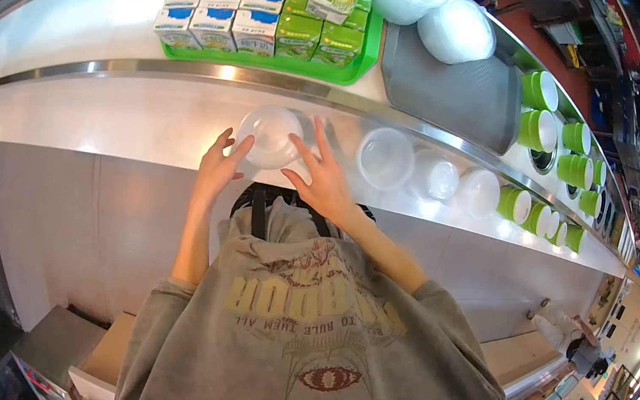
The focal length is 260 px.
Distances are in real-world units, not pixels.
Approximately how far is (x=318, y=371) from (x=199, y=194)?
0.297 metres

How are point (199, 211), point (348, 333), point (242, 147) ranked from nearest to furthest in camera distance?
point (348, 333) → point (199, 211) → point (242, 147)

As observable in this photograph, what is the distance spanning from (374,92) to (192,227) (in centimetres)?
41.0

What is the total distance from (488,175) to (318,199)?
52.8 cm

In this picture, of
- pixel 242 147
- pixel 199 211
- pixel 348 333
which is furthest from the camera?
pixel 242 147

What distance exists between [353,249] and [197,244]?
0.886 feet

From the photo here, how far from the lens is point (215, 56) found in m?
0.390

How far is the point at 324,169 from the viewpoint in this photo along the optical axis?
0.414 meters

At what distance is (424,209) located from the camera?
69.5 cm

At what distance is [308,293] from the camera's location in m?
0.330

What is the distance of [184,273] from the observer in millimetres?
347

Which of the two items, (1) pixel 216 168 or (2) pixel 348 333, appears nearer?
(2) pixel 348 333

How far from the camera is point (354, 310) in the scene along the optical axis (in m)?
0.284

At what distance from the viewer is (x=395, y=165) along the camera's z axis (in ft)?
1.981

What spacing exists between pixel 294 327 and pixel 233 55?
1.452 feet

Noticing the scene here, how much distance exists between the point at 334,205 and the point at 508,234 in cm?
80.4

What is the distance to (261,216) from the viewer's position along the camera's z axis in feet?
1.517

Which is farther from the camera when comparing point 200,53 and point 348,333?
point 200,53

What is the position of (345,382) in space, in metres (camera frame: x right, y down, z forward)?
(0.028, 0.165, 0.193)

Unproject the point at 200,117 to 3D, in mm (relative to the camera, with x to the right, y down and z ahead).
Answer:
(-263, -190, 519)

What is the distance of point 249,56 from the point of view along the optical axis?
1.310ft

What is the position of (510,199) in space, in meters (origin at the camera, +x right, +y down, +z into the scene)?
(0.613, -0.012, 0.666)

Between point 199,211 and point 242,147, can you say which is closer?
point 199,211
